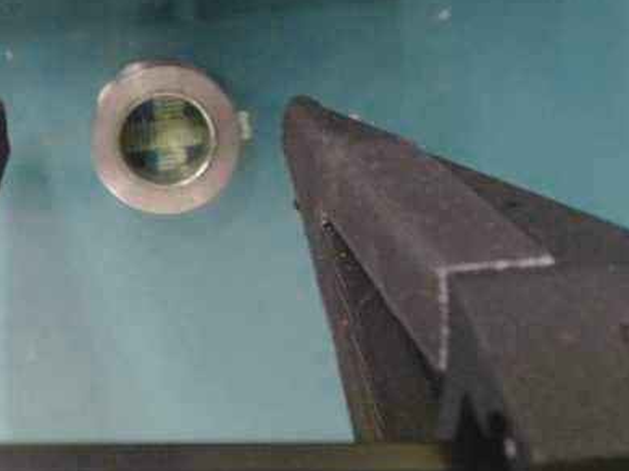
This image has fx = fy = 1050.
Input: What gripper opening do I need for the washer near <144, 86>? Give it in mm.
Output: Roughly 25mm
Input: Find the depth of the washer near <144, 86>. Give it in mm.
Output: Roughly 173mm
